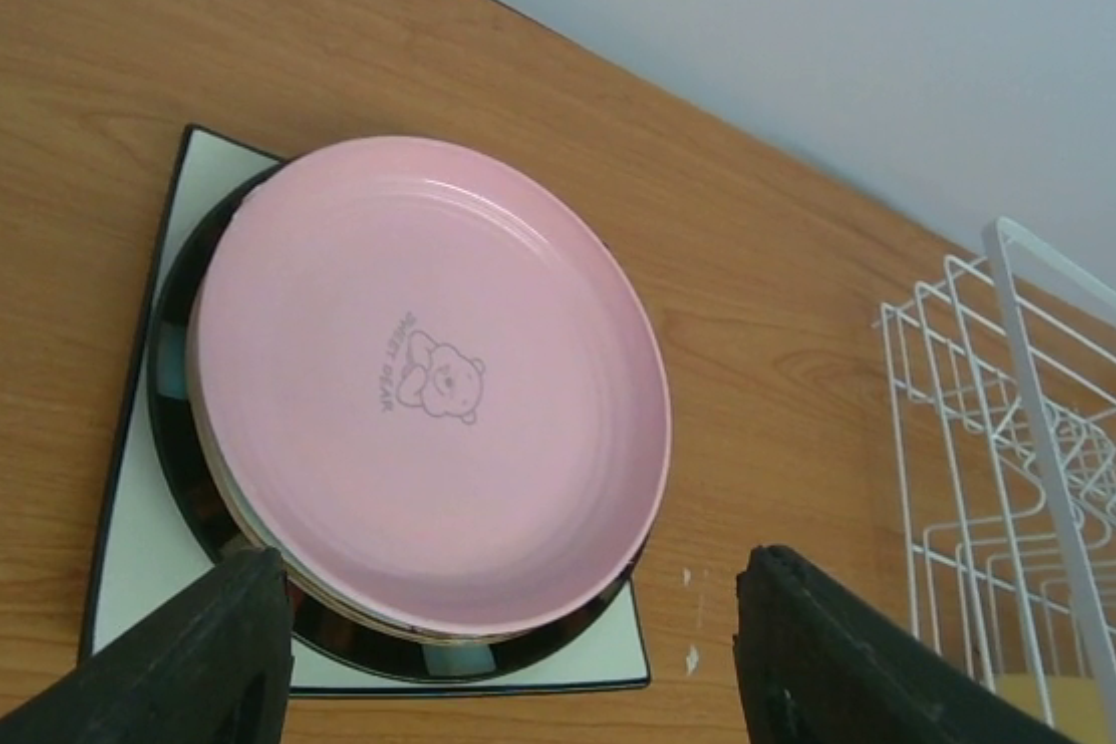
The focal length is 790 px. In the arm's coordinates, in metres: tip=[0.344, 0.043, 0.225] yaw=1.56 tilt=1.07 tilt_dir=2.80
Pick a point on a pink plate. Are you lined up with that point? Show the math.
Pink plate: pixel (432, 378)
Going straight down, the gripper lands at: (176, 713)
Error right in the image ≈ 0.068 m
Error up in the image ≈ 0.123 m
Image right, in the arm's axes = (cos(yaw), sin(yaw)) = (cos(1.56), sin(1.56)) = (0.011, 1.000)
Image up, in the arm's axes = (-sin(yaw), cos(yaw)) = (-1.000, 0.011)
Move = error right × image right + error up × image up = 0.068 × (0.011, 1.000) + 0.123 × (-1.000, 0.011) = (-0.122, 0.069) m
Target = tip + move = (0.344, 0.043) + (-0.122, 0.069) = (0.222, 0.112) m
Distance to move = √((-0.122)² + 0.069²) = 0.140 m
Lined up (within 0.02 m)? 0.140 ≥ 0.02, so no
